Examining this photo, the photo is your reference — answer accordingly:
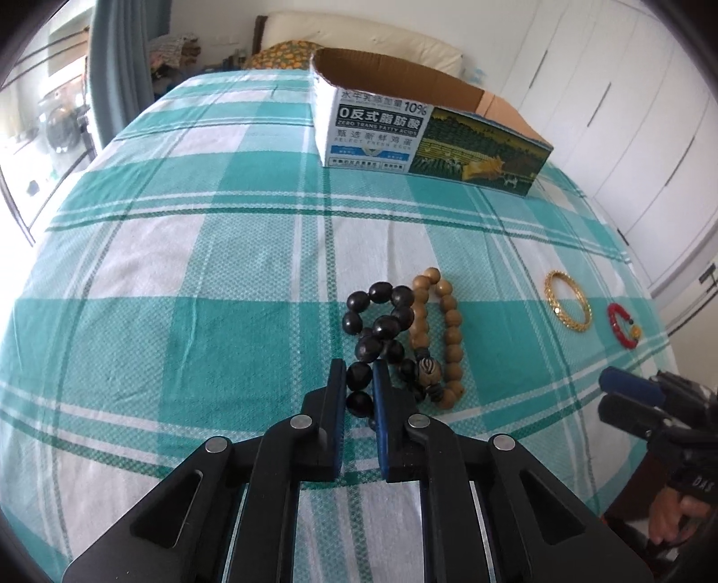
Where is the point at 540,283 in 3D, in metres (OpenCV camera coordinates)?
(0.167, -0.012, 0.211)

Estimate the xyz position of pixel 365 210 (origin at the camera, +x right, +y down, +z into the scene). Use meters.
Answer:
(0.007, -0.067, 0.209)

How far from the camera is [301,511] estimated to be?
0.302 feet

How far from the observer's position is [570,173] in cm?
152.0

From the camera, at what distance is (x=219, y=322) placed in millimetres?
133

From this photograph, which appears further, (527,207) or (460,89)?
(460,89)

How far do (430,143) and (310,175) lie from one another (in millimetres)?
117

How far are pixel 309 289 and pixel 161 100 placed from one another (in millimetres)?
512

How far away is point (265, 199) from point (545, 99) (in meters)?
2.723

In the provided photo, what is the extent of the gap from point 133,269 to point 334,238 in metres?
0.140

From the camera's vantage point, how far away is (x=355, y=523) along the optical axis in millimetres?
93

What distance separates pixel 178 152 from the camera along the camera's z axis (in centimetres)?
21.6

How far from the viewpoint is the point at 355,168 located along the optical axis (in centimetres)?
24.2

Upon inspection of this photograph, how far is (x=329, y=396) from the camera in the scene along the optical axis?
0.091 metres

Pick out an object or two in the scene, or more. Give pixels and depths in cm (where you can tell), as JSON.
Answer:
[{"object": "black bead bracelet", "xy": [378, 324]}, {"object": "table", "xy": [179, 269], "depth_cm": 14.5}, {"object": "open cardboard box", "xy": [430, 129], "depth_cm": 21.3}, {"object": "tan wooden bead bracelet", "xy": [442, 332]}]

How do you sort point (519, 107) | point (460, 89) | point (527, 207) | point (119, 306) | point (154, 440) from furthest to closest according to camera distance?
point (519, 107), point (460, 89), point (527, 207), point (119, 306), point (154, 440)

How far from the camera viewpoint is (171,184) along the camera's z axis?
7.32 inches

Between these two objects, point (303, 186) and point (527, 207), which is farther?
point (527, 207)
